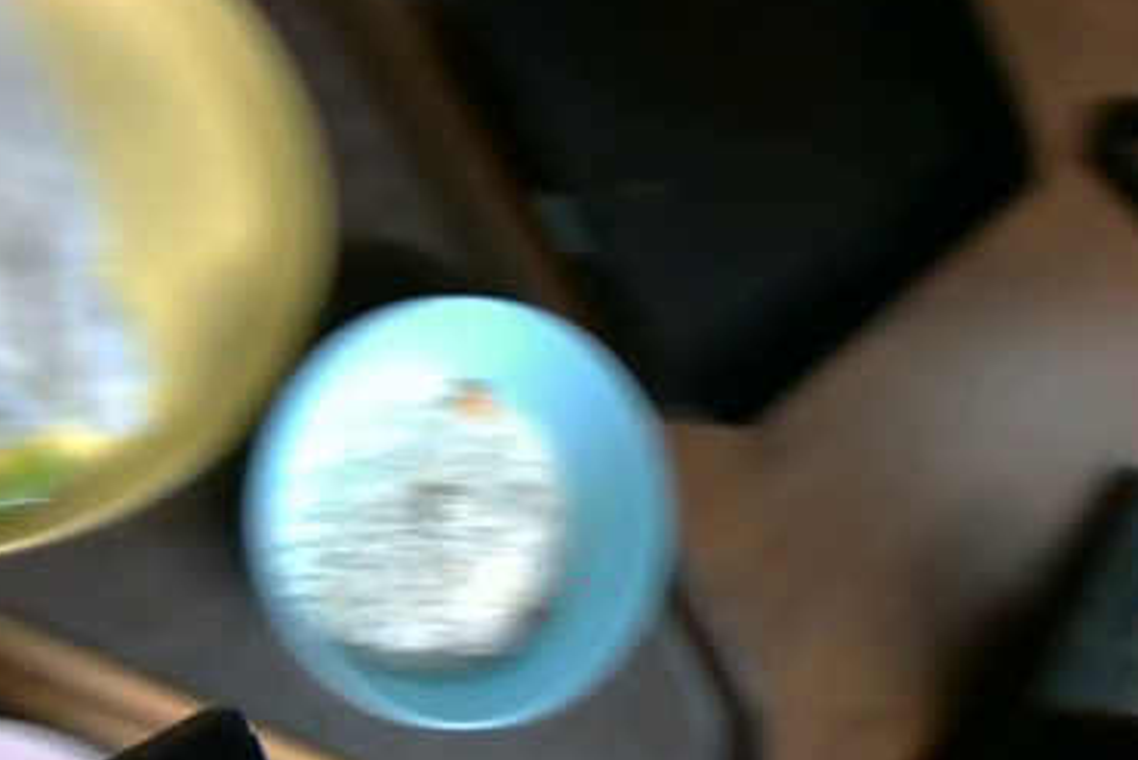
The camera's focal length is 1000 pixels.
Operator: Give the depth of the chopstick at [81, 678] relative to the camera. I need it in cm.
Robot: 25 cm
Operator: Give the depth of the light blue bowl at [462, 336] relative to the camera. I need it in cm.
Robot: 30 cm
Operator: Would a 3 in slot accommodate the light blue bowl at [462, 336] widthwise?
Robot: no
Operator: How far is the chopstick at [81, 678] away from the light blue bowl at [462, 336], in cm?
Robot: 13 cm
